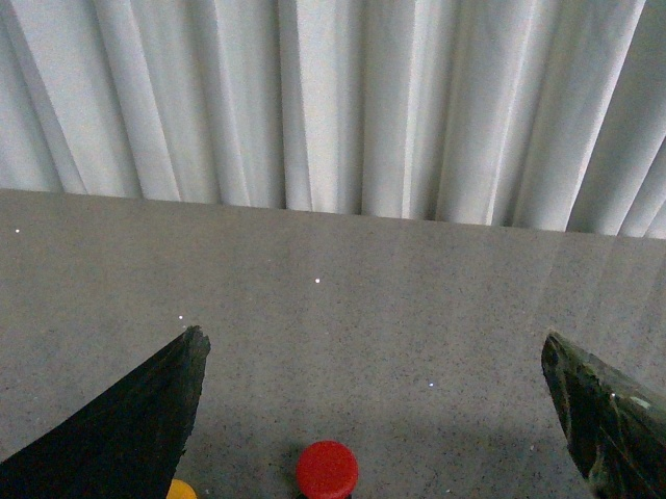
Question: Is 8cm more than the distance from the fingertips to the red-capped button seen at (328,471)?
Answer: no

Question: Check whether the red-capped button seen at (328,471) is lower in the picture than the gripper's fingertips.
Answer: yes

